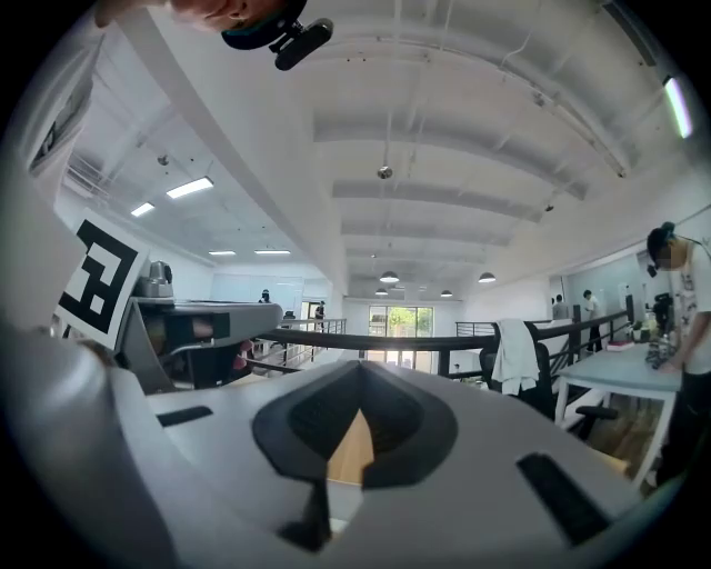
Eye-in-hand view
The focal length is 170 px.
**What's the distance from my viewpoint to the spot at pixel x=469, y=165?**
2.385 m

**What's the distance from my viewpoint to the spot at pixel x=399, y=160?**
2.599 m

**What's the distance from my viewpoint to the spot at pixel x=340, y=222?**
4.909 m

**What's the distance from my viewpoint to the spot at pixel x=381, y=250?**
6.241 m

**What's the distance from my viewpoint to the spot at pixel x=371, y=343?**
0.920 m

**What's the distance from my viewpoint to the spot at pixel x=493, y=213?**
3.527 m

